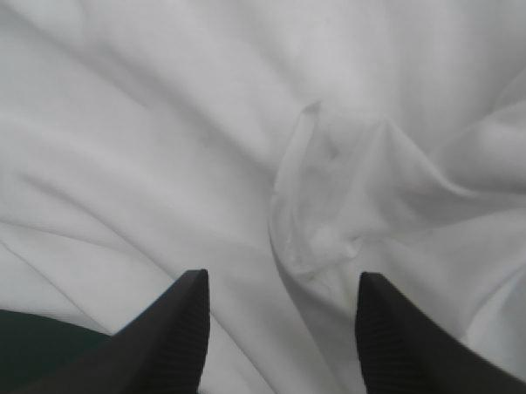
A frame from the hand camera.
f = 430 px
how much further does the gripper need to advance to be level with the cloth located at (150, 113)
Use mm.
78 mm along the approach axis.
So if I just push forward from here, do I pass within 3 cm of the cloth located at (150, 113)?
no
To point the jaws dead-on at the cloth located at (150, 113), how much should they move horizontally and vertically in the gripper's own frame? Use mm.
Move 55 mm to the left and 39 mm up.
